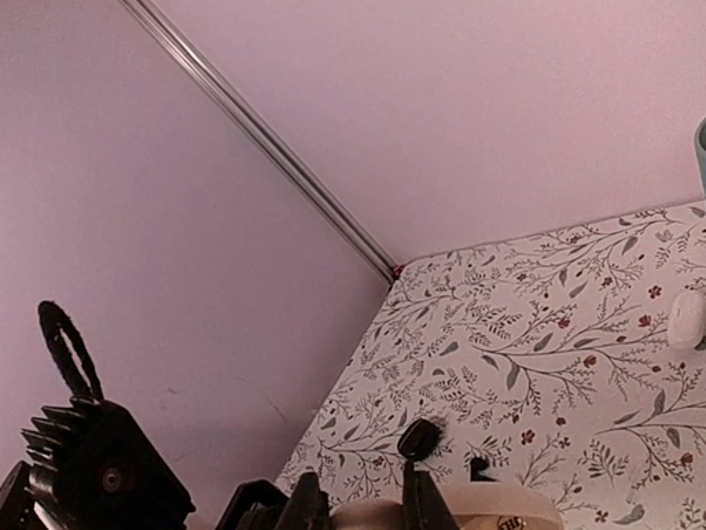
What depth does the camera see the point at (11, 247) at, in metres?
0.556 metres
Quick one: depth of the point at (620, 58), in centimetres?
41.2 centimetres
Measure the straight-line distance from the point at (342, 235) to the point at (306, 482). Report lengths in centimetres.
83.3 centimetres
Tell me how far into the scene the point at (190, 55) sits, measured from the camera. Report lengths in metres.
0.745 metres
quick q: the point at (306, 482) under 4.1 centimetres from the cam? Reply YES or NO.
NO
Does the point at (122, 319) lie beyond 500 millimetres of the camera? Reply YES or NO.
YES
